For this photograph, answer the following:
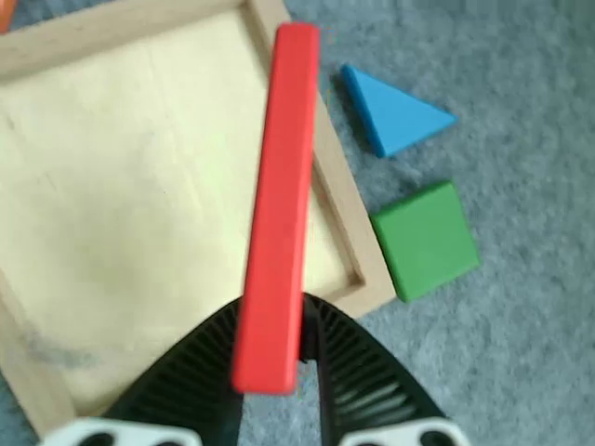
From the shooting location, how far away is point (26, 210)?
126 mm

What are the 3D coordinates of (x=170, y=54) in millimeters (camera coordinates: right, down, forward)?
(-45, -54, 135)

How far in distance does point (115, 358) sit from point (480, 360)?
5.61 inches

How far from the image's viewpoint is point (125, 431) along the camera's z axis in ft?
0.236

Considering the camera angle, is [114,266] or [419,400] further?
[114,266]

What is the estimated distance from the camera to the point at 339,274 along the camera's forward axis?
15.5 cm

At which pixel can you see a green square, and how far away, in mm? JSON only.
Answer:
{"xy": [427, 240], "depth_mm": 157}

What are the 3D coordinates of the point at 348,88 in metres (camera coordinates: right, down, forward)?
(0.014, -0.048, 0.150)

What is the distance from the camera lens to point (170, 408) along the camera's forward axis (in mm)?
80

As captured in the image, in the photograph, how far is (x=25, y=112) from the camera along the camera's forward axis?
12.4cm

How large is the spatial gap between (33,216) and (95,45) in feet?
0.178

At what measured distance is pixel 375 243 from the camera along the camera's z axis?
0.152 meters

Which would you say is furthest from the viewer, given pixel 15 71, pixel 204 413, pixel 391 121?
pixel 391 121

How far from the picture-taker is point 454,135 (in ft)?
0.549

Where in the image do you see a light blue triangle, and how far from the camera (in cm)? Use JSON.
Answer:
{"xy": [396, 117], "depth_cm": 15.1}

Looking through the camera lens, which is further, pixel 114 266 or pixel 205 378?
pixel 114 266

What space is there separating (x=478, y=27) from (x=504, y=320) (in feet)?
0.398

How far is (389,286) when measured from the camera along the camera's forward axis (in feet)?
0.508

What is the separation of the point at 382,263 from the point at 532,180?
8.0 centimetres
